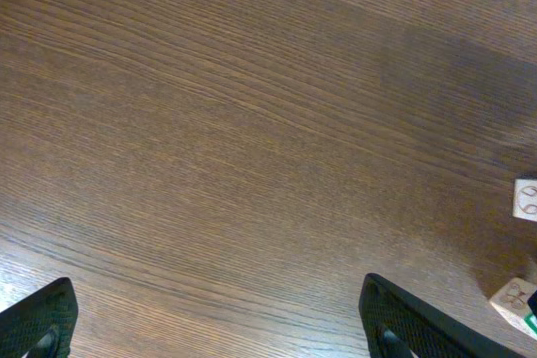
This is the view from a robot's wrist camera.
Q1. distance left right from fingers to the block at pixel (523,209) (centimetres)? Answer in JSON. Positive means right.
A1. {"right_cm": 23.5}

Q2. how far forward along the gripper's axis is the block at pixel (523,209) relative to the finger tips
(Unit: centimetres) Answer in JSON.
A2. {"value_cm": 14.4}

